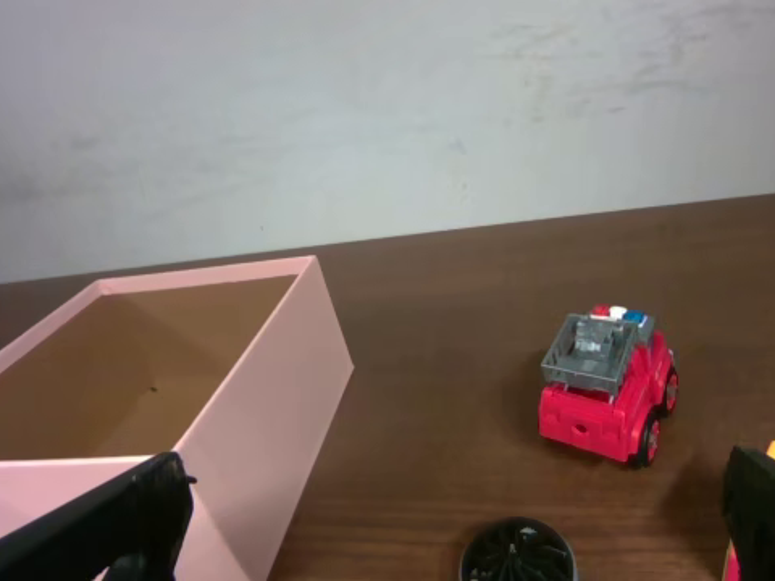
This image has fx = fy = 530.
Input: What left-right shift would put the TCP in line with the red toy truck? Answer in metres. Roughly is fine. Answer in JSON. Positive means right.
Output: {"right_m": 0.08}
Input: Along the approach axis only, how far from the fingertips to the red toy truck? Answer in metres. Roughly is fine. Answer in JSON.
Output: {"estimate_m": 0.14}
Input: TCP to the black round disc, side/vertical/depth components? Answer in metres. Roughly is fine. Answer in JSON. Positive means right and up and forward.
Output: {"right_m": 0.03, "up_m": -0.14, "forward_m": 0.09}
